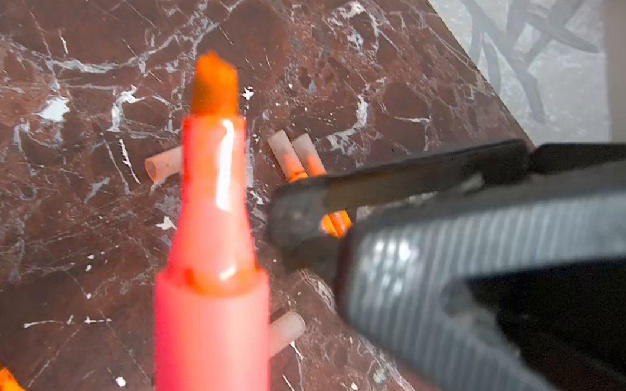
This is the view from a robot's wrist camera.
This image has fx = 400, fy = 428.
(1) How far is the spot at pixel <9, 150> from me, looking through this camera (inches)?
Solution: The camera sees the spot at pixel <9, 150> at a depth of 7.7 inches.
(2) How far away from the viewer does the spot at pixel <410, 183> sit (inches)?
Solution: The distance between the lens and the spot at pixel <410, 183> is 4.9 inches.
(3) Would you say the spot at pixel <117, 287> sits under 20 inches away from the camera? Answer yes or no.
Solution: Yes
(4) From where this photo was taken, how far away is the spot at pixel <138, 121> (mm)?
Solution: Relative to the camera, the spot at pixel <138, 121> sits at a depth of 258 millimeters.
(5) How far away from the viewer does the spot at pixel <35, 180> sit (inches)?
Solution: The estimated depth of the spot at pixel <35, 180> from the camera is 7.9 inches.
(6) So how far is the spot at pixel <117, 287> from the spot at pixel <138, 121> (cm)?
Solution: The distance separating the spot at pixel <117, 287> and the spot at pixel <138, 121> is roughly 11.0 centimeters.
